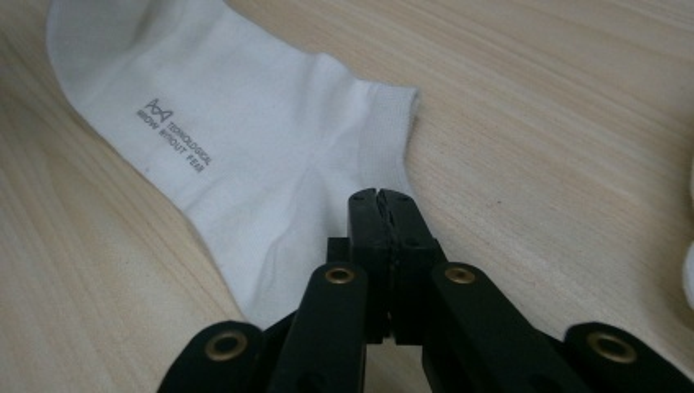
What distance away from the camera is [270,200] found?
10.6 cm

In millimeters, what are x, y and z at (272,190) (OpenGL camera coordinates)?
(-23, 2, -109)

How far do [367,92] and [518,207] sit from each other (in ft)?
0.20

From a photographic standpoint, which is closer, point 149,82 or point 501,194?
point 501,194

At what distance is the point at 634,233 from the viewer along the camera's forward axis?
0.11 meters

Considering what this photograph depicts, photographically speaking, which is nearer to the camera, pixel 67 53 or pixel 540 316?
pixel 540 316

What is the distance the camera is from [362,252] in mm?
73

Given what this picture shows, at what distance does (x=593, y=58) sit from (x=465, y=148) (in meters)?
0.07

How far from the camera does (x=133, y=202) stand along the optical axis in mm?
131

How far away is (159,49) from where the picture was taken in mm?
155

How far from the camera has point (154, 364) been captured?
106 millimetres

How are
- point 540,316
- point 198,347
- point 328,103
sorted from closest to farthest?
point 198,347
point 540,316
point 328,103

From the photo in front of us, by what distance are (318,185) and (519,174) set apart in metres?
0.07

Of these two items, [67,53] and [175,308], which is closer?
[175,308]

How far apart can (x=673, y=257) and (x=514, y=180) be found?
48 millimetres

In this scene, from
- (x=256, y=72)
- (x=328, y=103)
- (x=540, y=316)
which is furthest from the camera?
(x=256, y=72)

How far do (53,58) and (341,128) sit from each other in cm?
13.6

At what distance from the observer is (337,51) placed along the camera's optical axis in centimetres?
15.3

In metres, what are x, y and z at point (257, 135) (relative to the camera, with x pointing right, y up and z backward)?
(-0.034, 0.023, -0.135)

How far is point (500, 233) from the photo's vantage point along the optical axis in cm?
11.3

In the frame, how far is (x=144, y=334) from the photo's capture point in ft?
0.36

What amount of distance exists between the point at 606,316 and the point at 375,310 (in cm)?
7.2

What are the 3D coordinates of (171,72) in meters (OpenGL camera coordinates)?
(-0.074, 0.052, -0.150)
